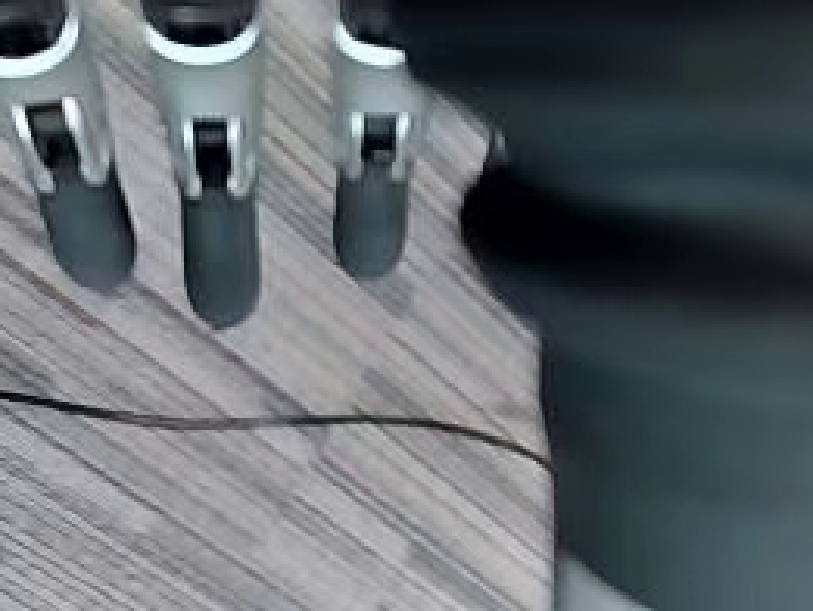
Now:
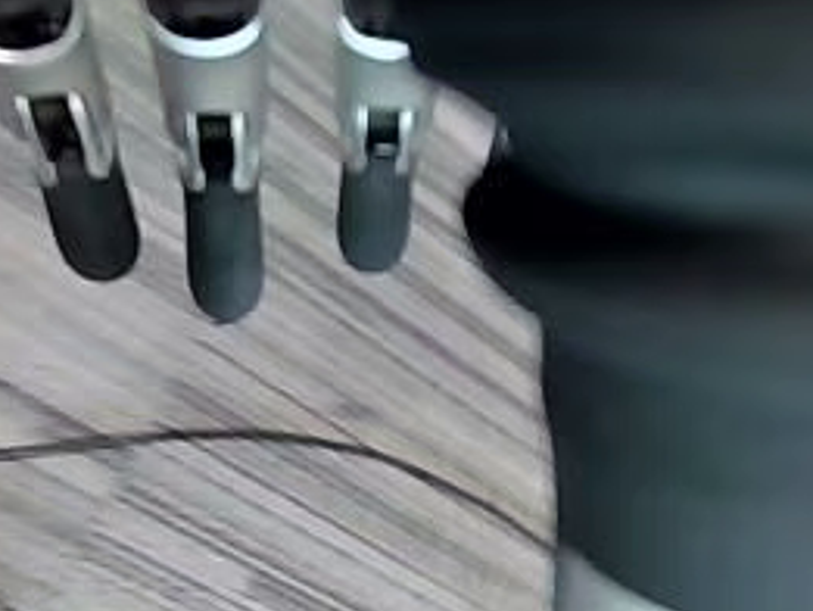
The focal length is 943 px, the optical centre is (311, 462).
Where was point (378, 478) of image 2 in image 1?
[521, 472]
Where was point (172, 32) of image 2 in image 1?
on the gripper
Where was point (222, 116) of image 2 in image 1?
on the gripper
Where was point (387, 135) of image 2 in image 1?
on the gripper
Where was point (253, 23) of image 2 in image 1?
on the gripper
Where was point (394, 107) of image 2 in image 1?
on the gripper
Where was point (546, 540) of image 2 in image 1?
hidden
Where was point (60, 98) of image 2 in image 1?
on the gripper
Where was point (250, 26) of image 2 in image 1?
on the gripper
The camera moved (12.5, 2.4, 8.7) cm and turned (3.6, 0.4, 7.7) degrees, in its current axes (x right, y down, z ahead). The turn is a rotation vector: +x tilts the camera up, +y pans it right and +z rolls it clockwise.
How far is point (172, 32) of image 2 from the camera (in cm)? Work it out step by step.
Same point in image 1: it moves with the camera, so can't triangulate
Estimated depth ≈ 13.8 cm
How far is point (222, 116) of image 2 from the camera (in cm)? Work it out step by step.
Same point in image 1: it moves with the camera, so can't triangulate
Estimated depth ≈ 15.4 cm
